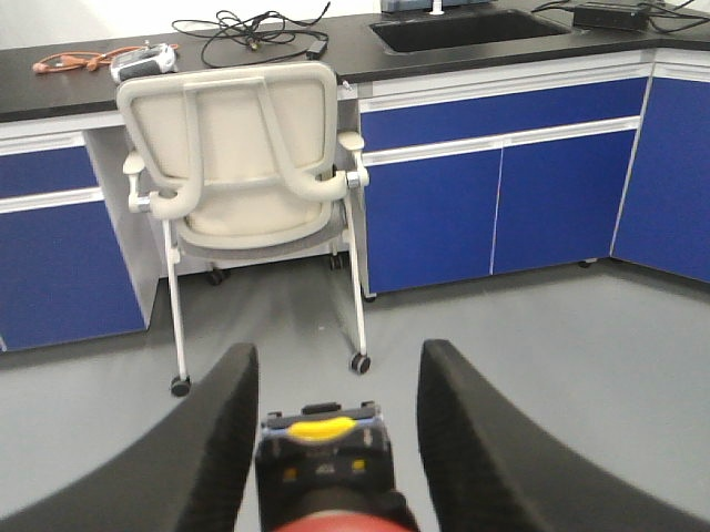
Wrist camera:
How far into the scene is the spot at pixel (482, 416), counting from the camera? about 8.4cm
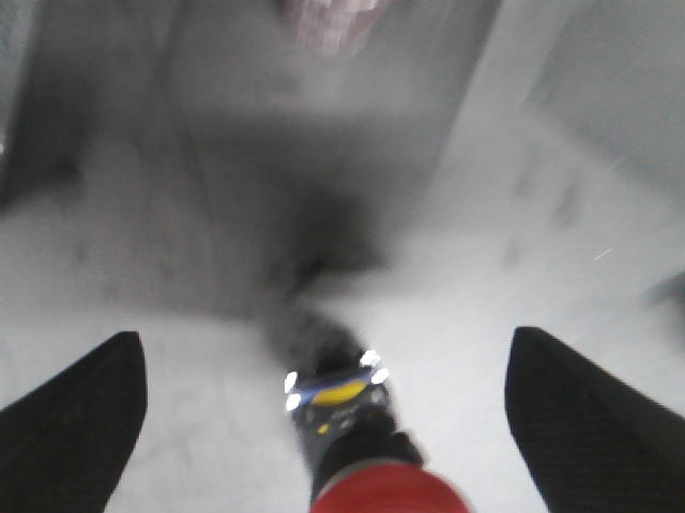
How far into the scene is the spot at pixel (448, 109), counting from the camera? about 18.0cm
